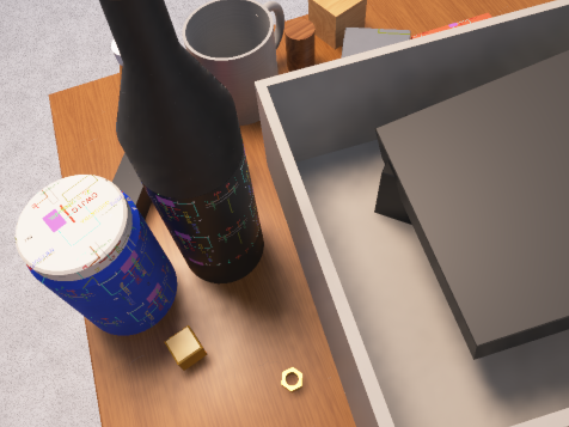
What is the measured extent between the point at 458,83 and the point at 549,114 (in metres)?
0.11

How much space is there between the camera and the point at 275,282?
0.46 meters

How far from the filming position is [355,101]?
0.46 meters

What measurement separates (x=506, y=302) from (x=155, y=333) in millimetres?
280

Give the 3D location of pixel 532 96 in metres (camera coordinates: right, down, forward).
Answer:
(0.190, -0.090, 0.397)

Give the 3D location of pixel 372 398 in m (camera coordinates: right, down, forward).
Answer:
(0.050, 0.105, 0.291)

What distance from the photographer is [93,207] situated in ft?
1.14

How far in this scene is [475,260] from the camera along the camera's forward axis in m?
0.36

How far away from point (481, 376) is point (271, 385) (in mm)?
165

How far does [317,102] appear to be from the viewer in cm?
44.7

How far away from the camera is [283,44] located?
1.980ft

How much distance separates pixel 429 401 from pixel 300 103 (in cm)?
26.4

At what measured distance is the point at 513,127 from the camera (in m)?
0.39

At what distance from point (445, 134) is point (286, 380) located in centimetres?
23.5

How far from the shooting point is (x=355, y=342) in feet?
1.01

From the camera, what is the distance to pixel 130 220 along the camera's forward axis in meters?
0.35

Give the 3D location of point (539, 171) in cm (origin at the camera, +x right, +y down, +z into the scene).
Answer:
(18.3, -3.0, 37.0)
